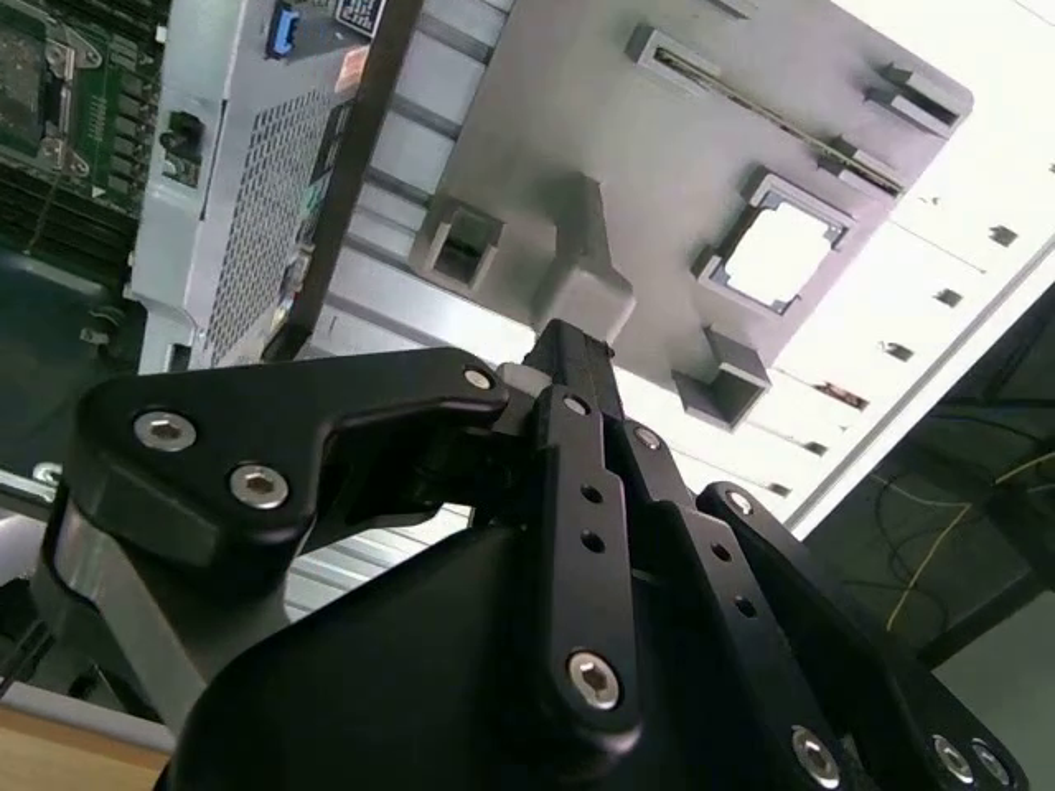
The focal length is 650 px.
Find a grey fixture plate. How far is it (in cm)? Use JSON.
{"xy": [566, 106], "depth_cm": 31.9}
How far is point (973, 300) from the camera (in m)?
0.37
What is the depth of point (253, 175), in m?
0.22
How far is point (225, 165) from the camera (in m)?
0.19
